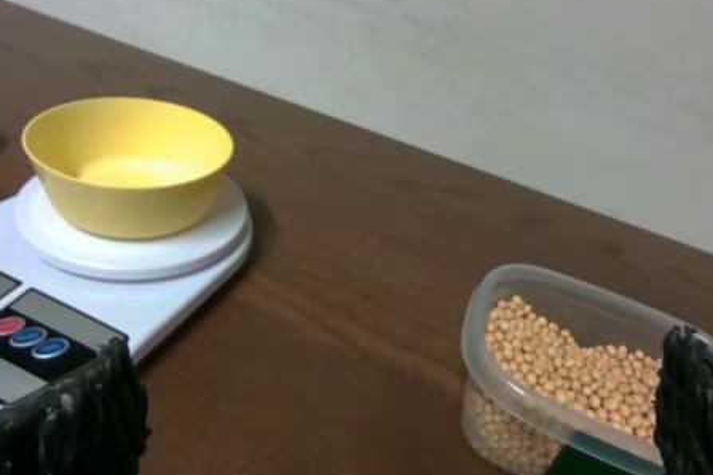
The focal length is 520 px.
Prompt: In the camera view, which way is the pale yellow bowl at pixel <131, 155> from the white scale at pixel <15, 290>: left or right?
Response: right

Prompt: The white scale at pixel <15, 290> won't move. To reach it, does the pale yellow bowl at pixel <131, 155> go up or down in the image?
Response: down

